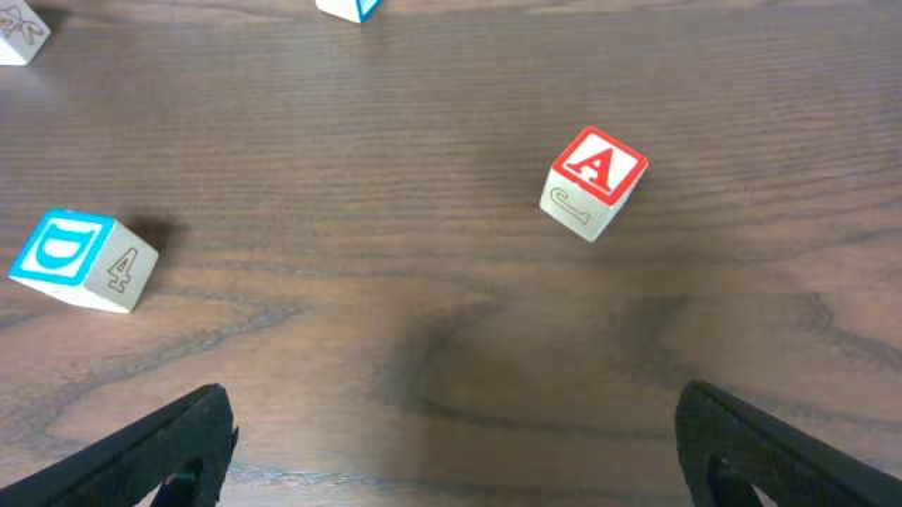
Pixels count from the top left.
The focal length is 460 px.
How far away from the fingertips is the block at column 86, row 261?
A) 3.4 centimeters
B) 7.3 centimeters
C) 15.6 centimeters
C
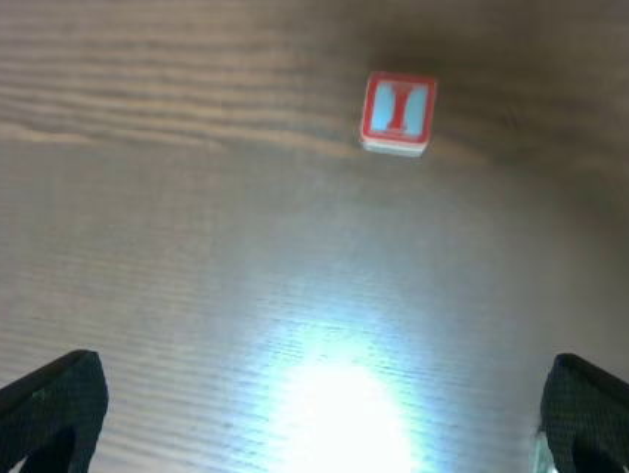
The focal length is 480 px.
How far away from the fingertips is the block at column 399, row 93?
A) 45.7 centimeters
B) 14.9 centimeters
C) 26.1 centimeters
B
